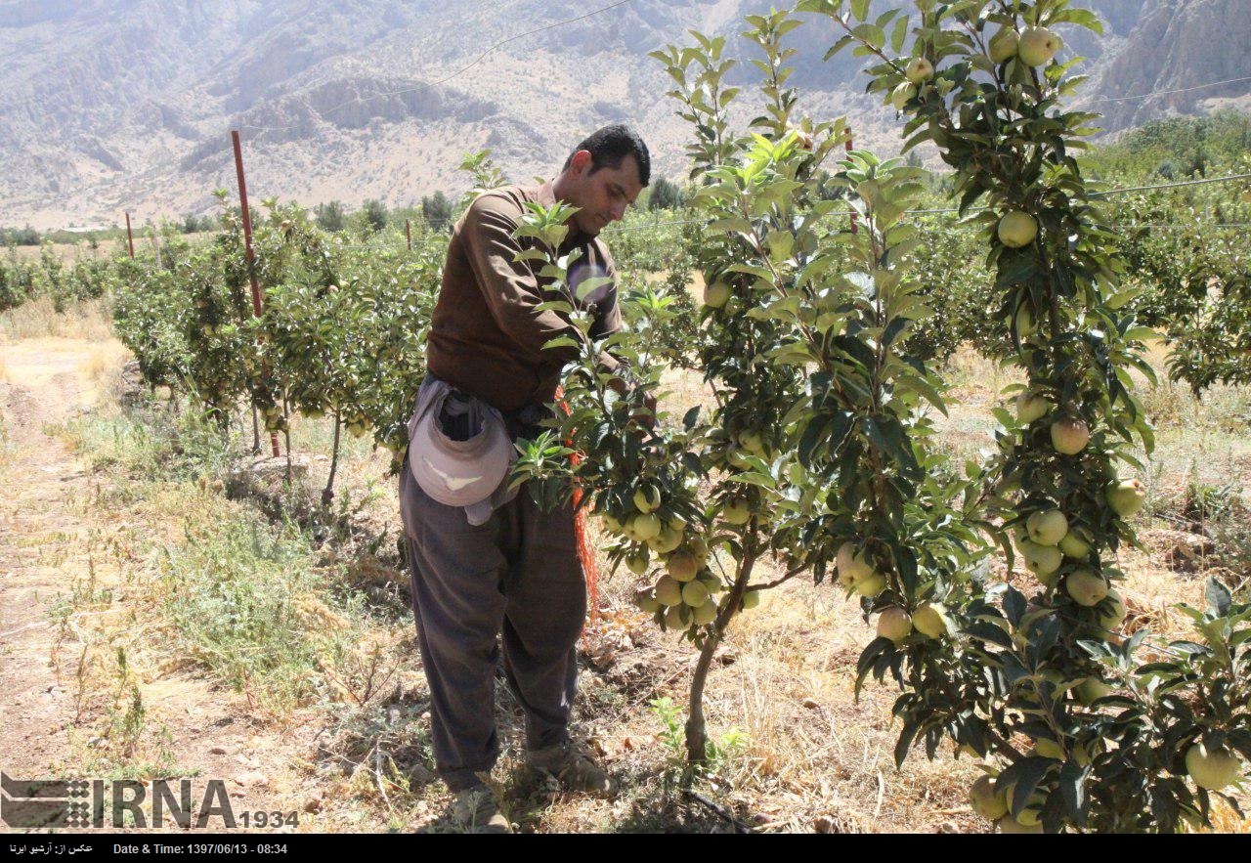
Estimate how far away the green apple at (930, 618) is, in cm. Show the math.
Opposite edges: (911, 621), (948, 621)
Physical span: about 7.4 cm
Apparent span = 948 - 911 = 37 px
Focal length: about 850 px
Distance from the camera = focal length * physical span / apparent span = 850 * 7.4 / 37 = 170.0 cm
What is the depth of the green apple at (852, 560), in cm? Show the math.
Opposite edges: (841, 545), (864, 581)
Physical span: about 8.6 cm
Apparent span = sqrt((864 - 841)^2 + (581 - 545)^2) = 43 px
Distance from the camera = focal length * physical span / apparent span = 850 * 8.6 / 43 = 170.0 cm
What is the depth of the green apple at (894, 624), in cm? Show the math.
Opposite edges: (875, 625), (912, 625)
Physical span: about 7.4 cm
Apparent span = 912 - 875 = 37 px
Distance from the camera = focal length * physical span / apparent span = 850 * 7.4 / 37 = 170.0 cm
